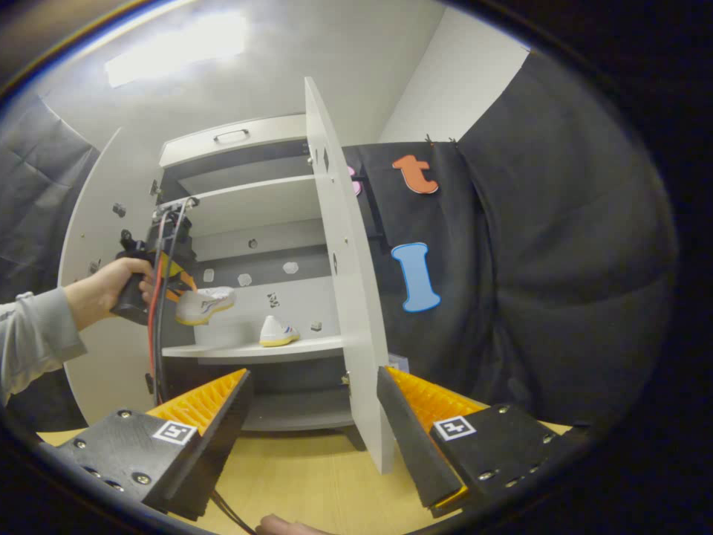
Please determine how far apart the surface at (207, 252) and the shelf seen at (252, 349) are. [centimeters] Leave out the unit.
53.4
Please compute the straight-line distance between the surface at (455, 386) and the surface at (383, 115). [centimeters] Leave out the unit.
252.3
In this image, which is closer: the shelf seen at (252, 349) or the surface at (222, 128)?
shelf seen at (252, 349)
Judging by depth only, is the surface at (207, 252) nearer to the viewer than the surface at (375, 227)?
Yes
